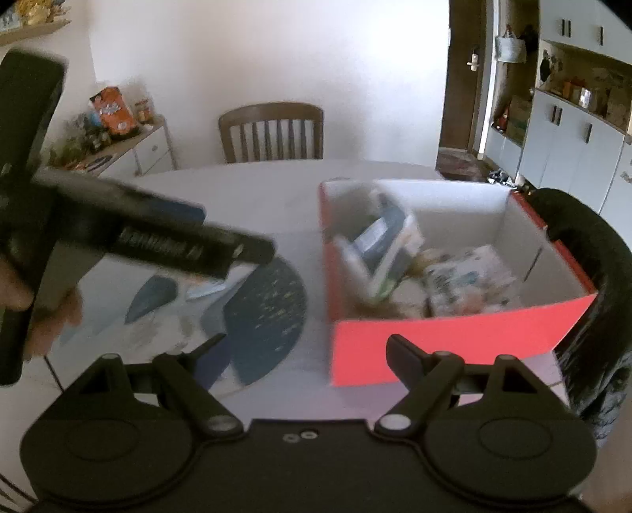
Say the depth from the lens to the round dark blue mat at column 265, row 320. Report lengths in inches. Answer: 13.1 inches
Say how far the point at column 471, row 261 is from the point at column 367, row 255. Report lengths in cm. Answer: 12.7 centimeters
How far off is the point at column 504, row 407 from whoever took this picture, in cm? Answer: 5.4 centimeters
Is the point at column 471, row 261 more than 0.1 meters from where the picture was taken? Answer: Yes
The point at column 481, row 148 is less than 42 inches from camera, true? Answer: No
